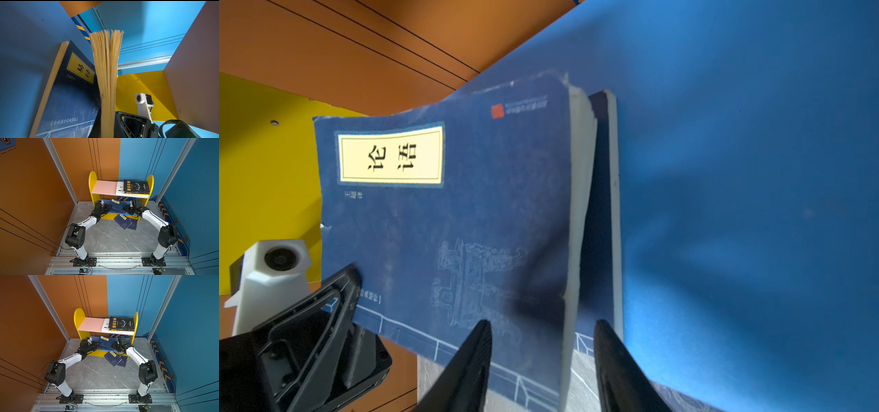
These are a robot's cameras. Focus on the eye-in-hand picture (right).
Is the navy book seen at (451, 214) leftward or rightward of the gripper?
left

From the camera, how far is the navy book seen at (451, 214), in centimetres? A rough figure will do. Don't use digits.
thirteen centimetres

